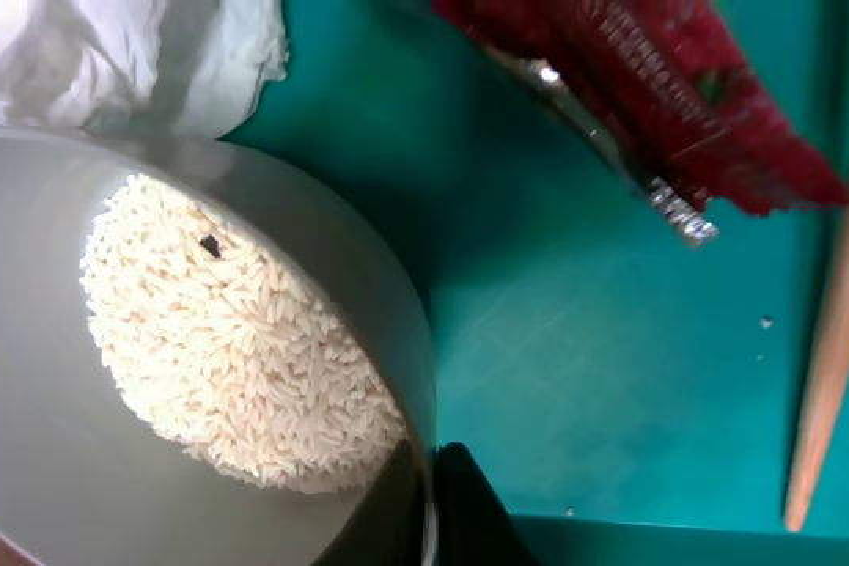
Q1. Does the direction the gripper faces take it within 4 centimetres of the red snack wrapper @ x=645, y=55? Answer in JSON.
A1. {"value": false}

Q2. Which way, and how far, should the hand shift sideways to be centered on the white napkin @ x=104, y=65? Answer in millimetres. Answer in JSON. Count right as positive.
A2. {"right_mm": -56}

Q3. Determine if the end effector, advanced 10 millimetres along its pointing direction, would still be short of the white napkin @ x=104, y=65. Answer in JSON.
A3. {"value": true}

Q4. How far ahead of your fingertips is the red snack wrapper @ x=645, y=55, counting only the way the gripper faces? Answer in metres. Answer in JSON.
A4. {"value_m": 0.012}

